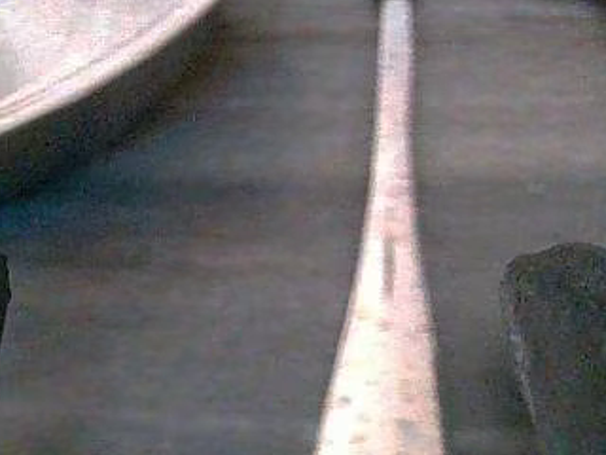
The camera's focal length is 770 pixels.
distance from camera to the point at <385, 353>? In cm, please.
Maybe 11.0cm.
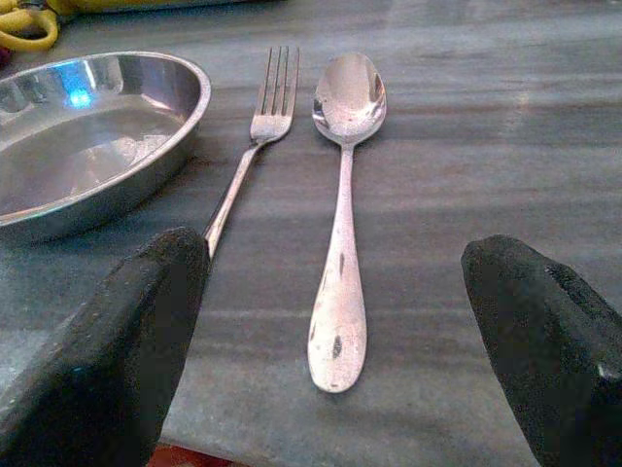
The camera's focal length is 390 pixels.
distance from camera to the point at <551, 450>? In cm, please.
Maybe 6.7cm.
